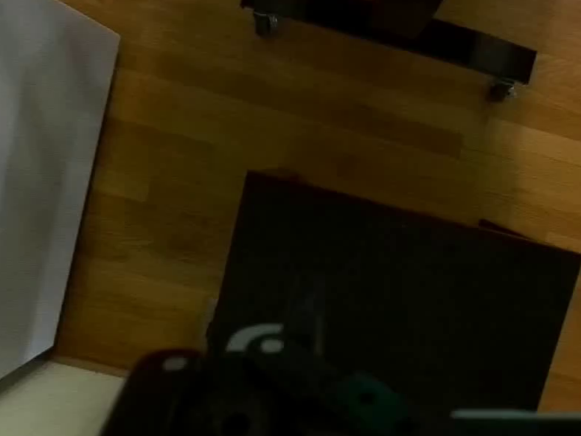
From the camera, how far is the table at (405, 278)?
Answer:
0.83 m
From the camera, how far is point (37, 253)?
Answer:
1.19 m
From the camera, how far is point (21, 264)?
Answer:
1.14 m
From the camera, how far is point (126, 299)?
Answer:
1.36 m
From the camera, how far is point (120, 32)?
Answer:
1.29 m
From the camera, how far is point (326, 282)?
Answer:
0.84 m
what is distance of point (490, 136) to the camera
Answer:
1.23 m
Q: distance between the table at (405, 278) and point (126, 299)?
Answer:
0.78 m
